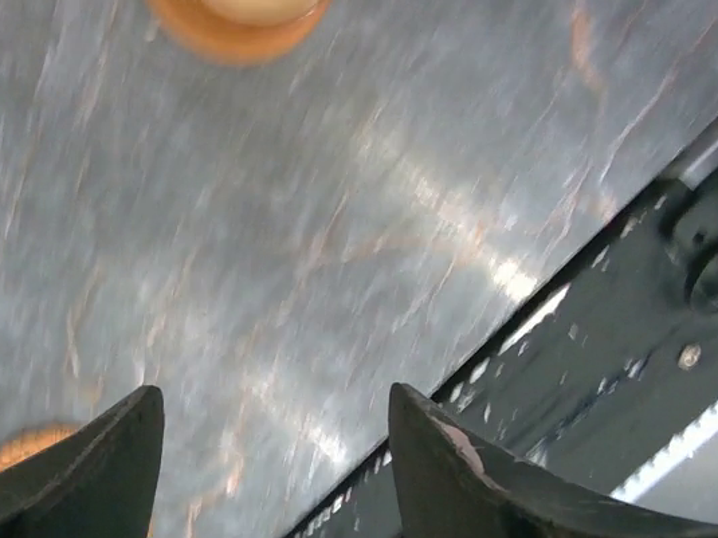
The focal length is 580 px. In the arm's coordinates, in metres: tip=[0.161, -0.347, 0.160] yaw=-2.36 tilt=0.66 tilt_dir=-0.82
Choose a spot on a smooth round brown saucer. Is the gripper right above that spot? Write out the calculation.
Smooth round brown saucer: at (234, 43)
Spot straight below the gripper: (268, 293)
Gap right in the image ≈ -0.015 m
Gap up in the image ≈ 0.116 m
Image right, in the arm's axes = (cos(yaw), sin(yaw)) = (cos(-2.36), sin(-2.36)) = (-0.710, -0.704)
Image up, in the arm's axes = (-sin(yaw), cos(yaw)) = (0.704, -0.710)
Move = gap right × image right + gap up × image up = -0.015 × (-0.710, -0.704) + 0.116 × (0.704, -0.710) = (0.092, -0.072) m
New position = tip + move = (0.161, -0.347) + (0.092, -0.072) = (0.253, -0.419) m
Length of the move = √(0.092² + (-0.072)²) = 0.117 m
Lined up (within 0.02 m)? 0.117 ≥ 0.02, so no
